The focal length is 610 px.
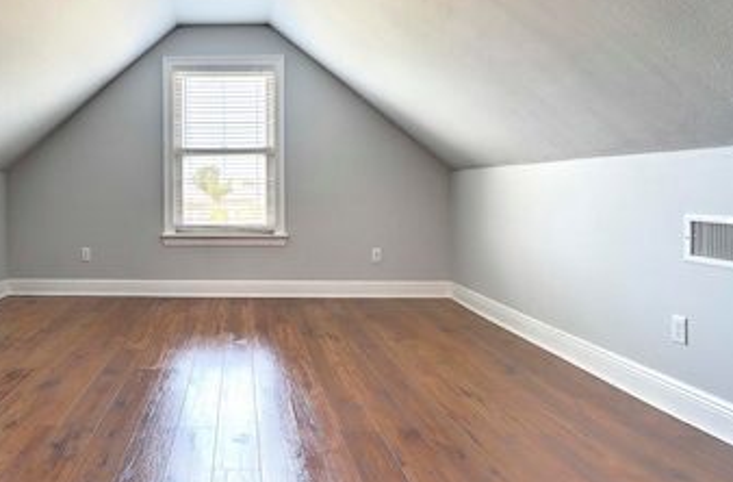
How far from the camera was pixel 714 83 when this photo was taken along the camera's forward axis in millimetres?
2286

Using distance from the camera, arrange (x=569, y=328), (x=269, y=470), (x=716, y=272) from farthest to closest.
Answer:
(x=569, y=328) > (x=716, y=272) > (x=269, y=470)

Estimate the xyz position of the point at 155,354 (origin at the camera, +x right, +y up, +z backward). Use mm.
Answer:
(-1235, -663, -3365)

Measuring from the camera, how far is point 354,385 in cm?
302

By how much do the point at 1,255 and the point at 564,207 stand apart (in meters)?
4.46

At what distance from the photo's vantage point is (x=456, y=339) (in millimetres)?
4068

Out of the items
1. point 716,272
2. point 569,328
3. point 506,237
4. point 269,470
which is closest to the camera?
point 269,470

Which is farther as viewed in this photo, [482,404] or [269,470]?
[482,404]

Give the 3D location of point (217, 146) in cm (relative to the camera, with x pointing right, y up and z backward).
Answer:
(-135, 85, -526)

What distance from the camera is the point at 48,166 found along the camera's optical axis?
4967 millimetres

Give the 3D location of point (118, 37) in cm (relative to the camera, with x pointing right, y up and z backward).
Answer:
(-184, 150, -420)

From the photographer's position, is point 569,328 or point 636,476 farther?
point 569,328

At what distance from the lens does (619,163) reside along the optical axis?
328 centimetres

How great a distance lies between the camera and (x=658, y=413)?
2.84m

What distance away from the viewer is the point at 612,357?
3.28 metres

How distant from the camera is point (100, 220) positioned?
507cm

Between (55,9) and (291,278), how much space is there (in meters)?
2.98

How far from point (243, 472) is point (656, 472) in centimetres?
140

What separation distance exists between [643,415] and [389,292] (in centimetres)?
287

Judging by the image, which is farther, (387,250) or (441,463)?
(387,250)

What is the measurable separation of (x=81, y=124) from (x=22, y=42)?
6.26 feet

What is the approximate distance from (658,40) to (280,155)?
353 cm

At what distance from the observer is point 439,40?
3.29 m
